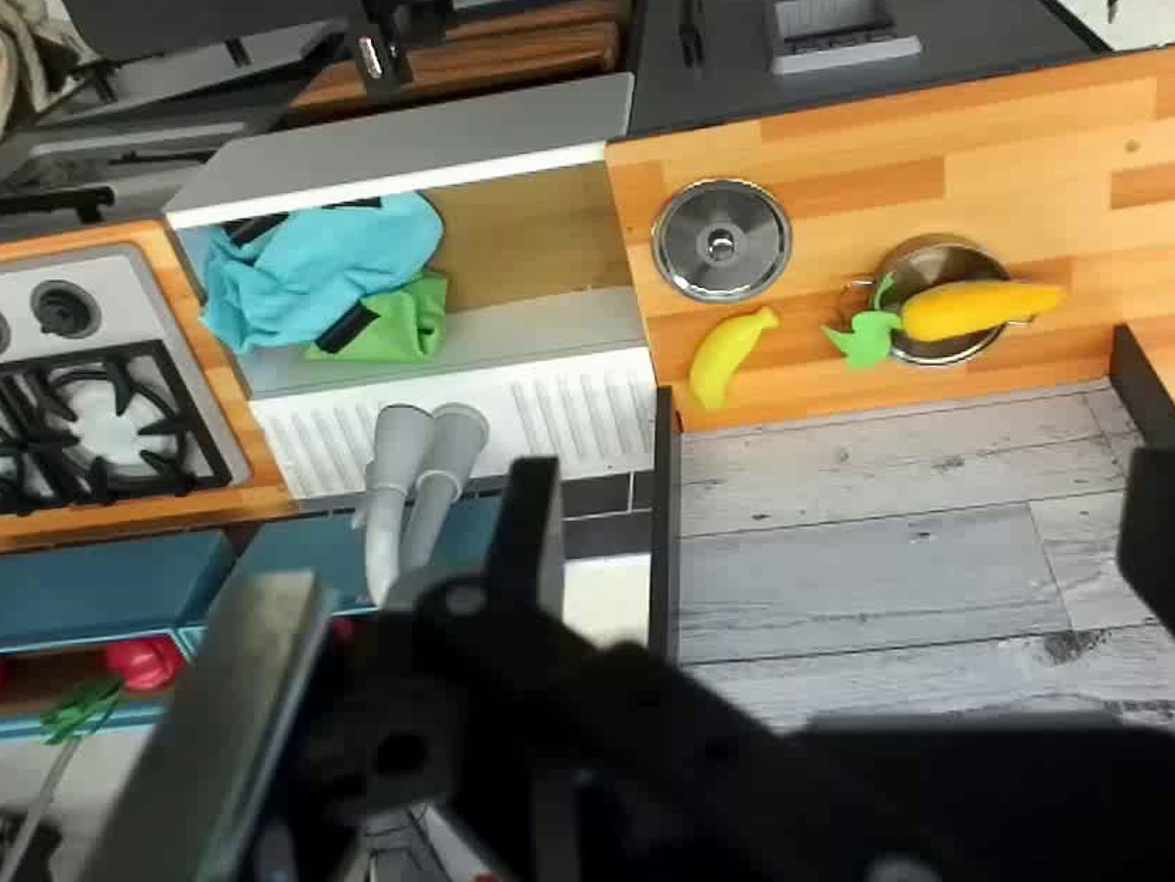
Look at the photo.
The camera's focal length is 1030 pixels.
gripper opening for the metal lid (cm): 9.6
the metal lid depth from viewpoint (cm): 71.1
